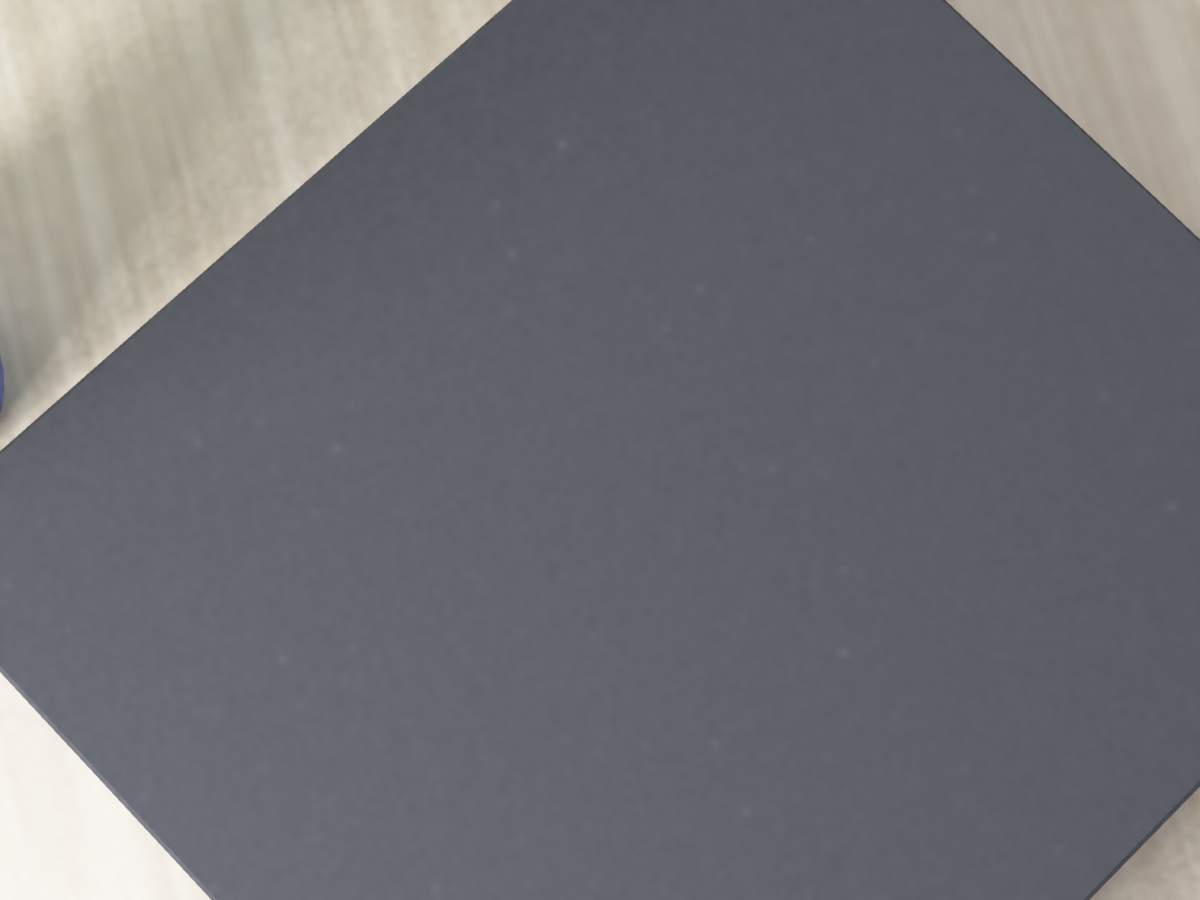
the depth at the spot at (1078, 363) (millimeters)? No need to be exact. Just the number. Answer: 506
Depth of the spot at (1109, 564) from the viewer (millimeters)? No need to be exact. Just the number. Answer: 497
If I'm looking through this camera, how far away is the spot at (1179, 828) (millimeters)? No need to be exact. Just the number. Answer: 542
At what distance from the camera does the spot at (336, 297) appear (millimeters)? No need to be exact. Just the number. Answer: 506
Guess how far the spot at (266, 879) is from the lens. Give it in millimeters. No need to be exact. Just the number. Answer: 479
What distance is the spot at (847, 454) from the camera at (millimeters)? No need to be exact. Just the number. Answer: 501
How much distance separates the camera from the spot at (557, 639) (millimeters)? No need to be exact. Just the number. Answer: 491
